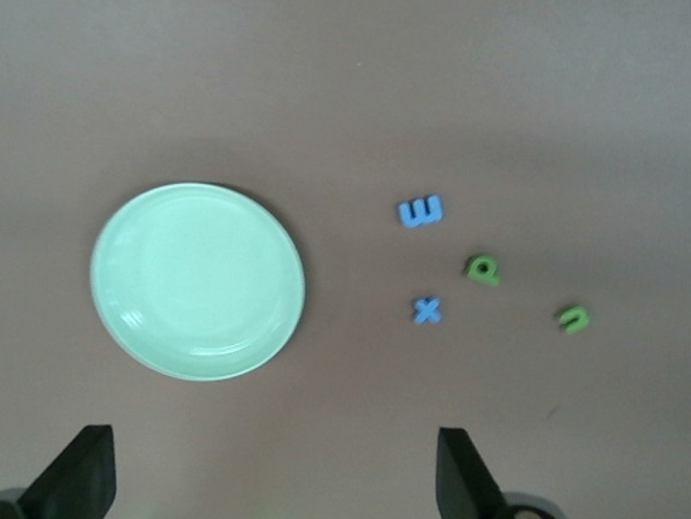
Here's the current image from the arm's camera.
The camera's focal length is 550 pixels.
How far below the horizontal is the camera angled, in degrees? approx. 71°
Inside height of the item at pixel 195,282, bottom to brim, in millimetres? approx. 23 mm
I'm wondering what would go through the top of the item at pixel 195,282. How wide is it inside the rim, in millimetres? approx. 192 mm
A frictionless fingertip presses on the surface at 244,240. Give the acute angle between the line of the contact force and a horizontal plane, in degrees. approx. 88°
